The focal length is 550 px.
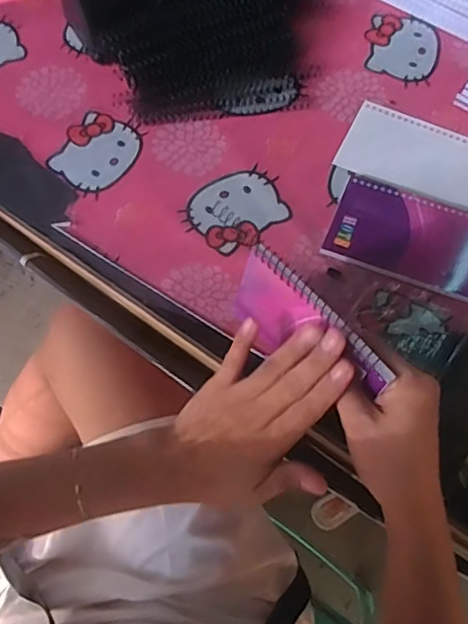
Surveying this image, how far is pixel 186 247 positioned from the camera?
47.6 cm

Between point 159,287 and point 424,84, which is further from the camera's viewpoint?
point 424,84

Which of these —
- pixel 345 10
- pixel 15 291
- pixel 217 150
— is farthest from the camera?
pixel 15 291

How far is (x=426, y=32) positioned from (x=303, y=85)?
14.3 cm

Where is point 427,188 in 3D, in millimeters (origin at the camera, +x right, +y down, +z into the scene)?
(173, -110, 486)

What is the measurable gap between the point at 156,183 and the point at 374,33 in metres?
0.27

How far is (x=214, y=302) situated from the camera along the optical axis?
0.46 m

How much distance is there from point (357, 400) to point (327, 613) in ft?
1.35

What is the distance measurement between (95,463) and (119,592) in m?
0.18

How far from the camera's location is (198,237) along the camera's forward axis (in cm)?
48.0

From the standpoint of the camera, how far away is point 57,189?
501 mm

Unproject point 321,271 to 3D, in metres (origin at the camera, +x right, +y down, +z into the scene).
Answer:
(0.074, -0.034, 0.460)

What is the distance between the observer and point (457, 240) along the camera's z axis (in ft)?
1.52

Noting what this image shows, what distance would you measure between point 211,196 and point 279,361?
18.7 cm

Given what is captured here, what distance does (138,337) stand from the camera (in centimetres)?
48.2

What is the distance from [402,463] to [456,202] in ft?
0.84

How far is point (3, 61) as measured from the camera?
57.0 cm

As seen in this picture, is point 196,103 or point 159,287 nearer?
point 159,287

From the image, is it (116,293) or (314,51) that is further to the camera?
(314,51)

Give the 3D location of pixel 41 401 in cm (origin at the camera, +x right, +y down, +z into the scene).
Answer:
(-20.6, 9.7, 59.5)

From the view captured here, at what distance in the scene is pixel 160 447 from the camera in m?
0.40

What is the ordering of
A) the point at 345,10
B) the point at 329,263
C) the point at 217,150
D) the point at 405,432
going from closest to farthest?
the point at 405,432 < the point at 329,263 < the point at 217,150 < the point at 345,10

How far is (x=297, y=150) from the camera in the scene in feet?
1.68
